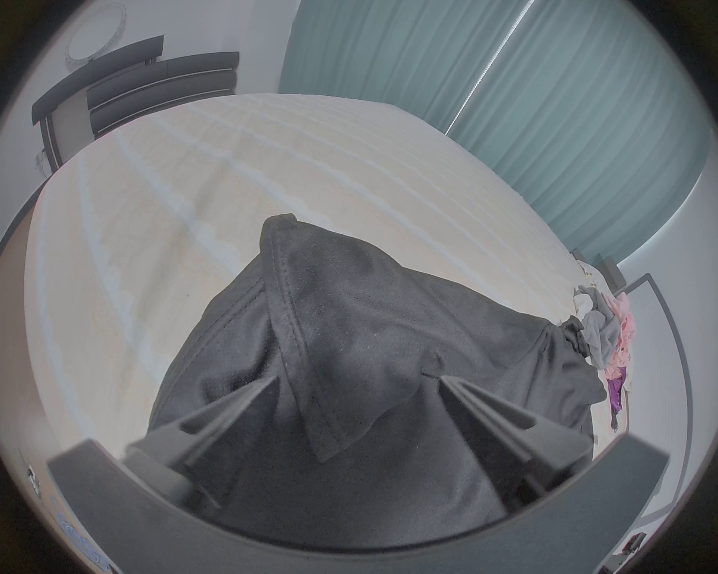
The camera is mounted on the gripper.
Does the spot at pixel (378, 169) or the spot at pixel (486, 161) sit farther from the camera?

the spot at pixel (486, 161)

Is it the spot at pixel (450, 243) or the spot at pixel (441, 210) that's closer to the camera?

the spot at pixel (450, 243)

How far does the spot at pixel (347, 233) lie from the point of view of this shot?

16.3 cm

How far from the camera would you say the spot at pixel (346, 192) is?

19.5 cm

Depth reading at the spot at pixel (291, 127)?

25.2 cm

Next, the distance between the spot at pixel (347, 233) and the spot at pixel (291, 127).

25.3 cm

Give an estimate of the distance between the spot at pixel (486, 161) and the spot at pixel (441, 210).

129.3 cm

